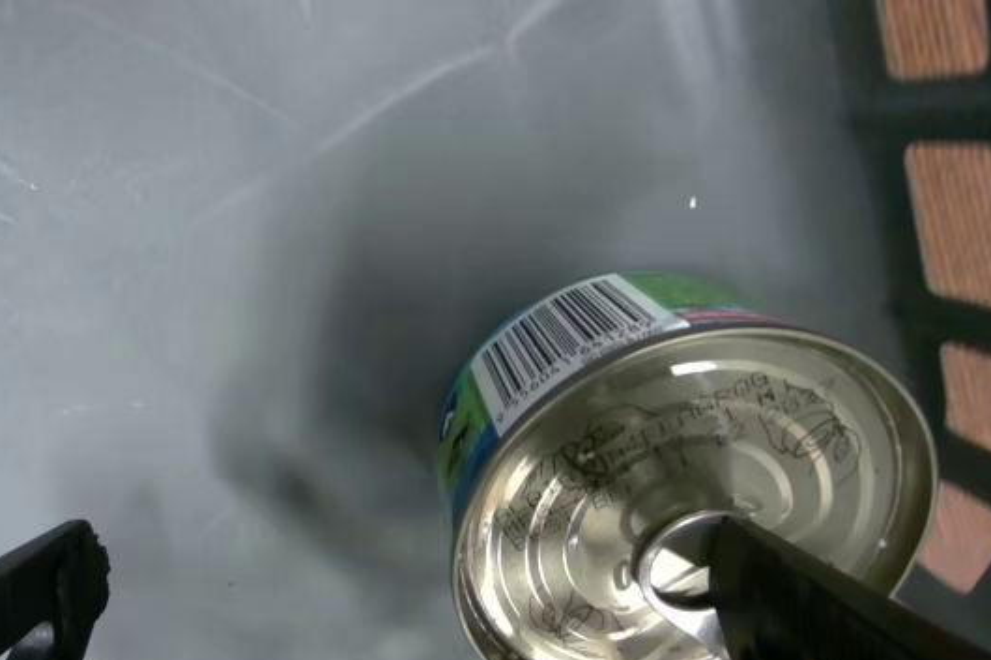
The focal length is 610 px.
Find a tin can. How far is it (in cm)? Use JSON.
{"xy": [651, 408], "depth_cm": 8.8}
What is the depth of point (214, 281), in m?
0.105
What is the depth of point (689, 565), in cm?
9.8
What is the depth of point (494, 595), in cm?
9.8
